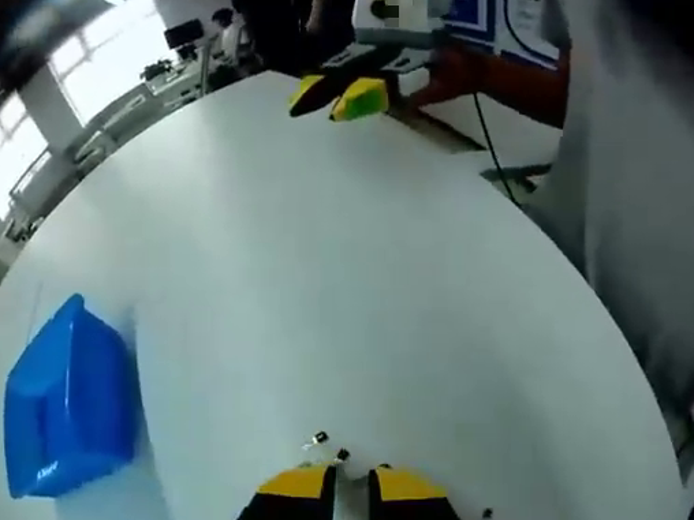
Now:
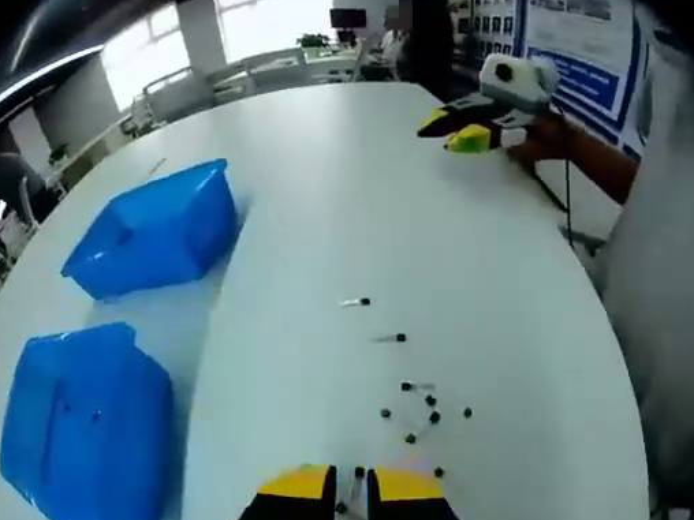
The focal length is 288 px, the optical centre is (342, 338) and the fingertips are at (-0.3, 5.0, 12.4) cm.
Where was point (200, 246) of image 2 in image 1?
[106, 411]
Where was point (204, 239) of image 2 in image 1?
[105, 399]
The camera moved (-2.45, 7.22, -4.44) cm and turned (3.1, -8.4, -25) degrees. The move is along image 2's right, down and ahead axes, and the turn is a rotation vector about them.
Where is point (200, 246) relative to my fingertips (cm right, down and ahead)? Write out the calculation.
In image 1: (106, 411)
Lens distortion: too large to triangulate
Estimated depth ≈ 19.2 cm
Right of the camera ≈ -10.9 cm
Down from the camera ≈ -7.0 cm
Offset = (right, down, depth) - fingertips = (-10.9, -7.0, 19.2) - (-0.3, 5.0, 12.4) = (-10.6, -12.0, 6.8) cm
Between the fingers? no
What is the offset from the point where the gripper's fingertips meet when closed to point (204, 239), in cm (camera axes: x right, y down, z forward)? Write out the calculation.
In image 1: (105, 399)
Lens distortion: too large to triangulate
Estimated depth ≈ 19.7 cm
Right of the camera ≈ -10.9 cm
Down from the camera ≈ -7.7 cm
Offset = (right, down, depth) - fingertips = (-10.9, -7.7, 19.7) - (-0.3, 5.0, 12.4) = (-10.6, -12.7, 7.3) cm
Between the fingers? no
